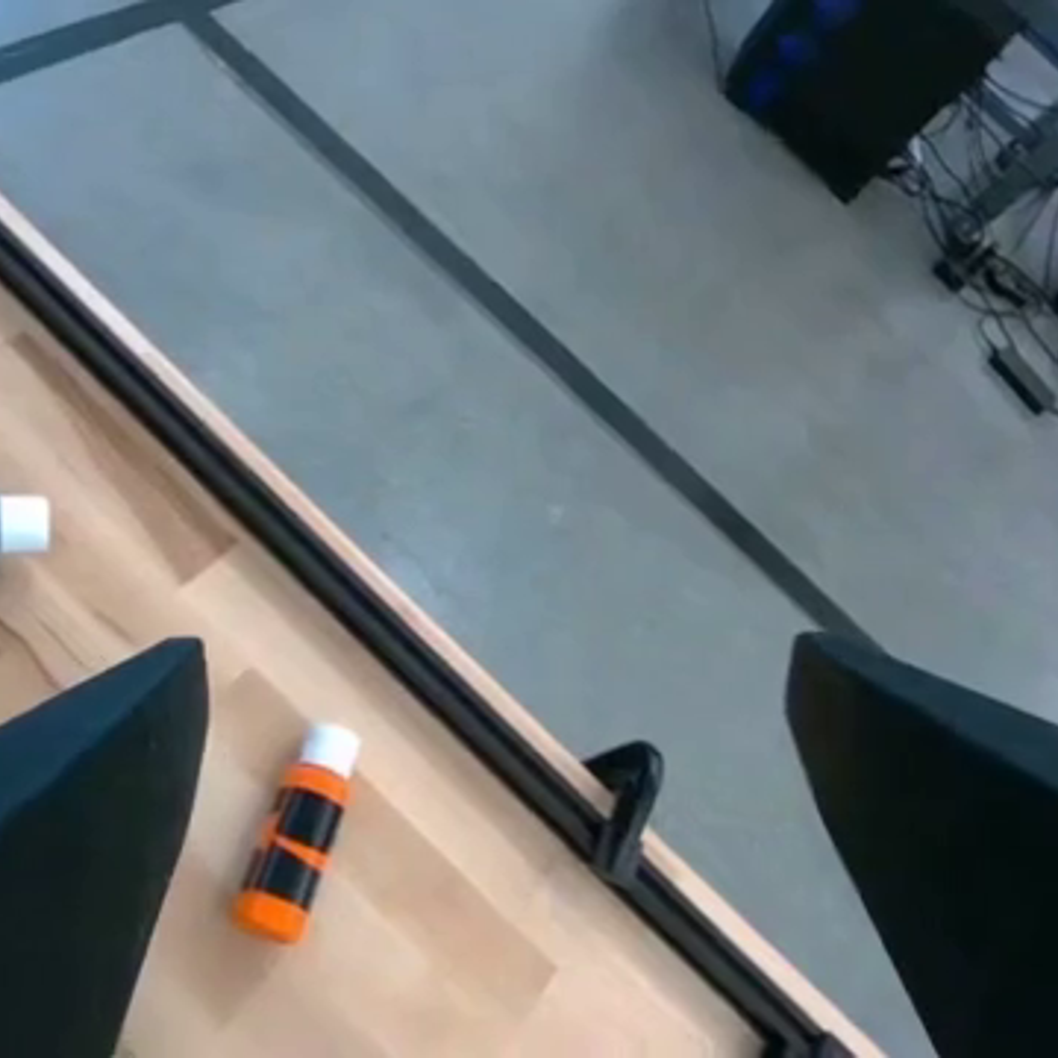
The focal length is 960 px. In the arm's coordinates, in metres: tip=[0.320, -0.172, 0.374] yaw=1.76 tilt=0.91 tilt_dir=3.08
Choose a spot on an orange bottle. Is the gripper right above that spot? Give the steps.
Orange bottle: at (292, 839)
Going straight down, the gripper lands at: (192, 962)
Gap right in the picture: about 0.036 m
Gap up in the picture: about 0.051 m
Picture right, in the arm's axes = (cos(yaw), sin(yaw)) = (cos(1.76), sin(1.76)) = (-0.188, 0.982)
Picture up, in the arm's axes = (-sin(yaw), cos(yaw)) = (-0.982, -0.188)
Move = gap right * picture right + gap up * picture up = 0.036 * (-0.188, 0.982) + 0.051 * (-0.982, -0.188) = (-0.057, 0.026) m
Target = tip + move = (0.320, -0.172) + (-0.057, 0.026) = (0.263, -0.146) m
Distance to move = sqrt((-0.057)^2 + 0.026^2) = 0.063 m
Lined up (within 0.02 m)? 0.063 >= 0.02, so no
